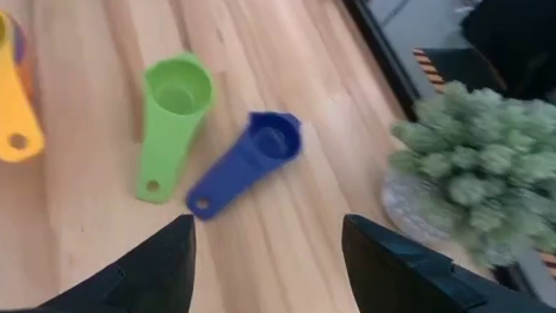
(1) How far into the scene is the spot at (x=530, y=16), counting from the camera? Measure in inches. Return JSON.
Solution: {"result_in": 80.0}
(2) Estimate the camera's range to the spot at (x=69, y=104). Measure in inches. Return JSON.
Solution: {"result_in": 12.5}
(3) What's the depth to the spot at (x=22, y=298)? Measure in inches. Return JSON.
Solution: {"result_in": 9.3}
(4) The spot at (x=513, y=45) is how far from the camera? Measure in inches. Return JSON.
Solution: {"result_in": 82.9}
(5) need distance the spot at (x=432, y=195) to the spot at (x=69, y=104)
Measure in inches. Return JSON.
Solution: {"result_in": 12.1}
